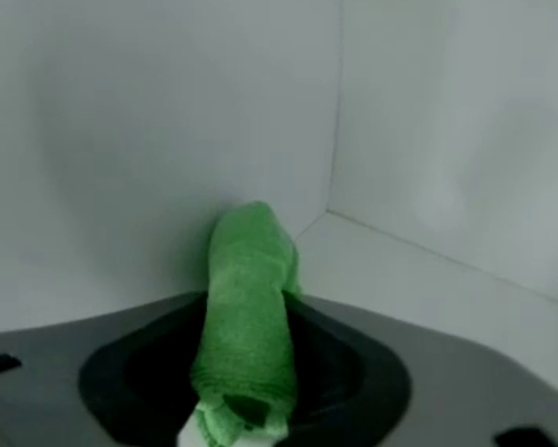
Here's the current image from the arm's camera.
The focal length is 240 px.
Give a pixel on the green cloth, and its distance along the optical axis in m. (248, 301), 0.089 m
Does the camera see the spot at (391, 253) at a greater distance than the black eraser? Not found
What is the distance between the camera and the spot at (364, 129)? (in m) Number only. 0.168
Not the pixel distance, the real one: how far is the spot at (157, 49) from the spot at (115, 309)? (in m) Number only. 0.099
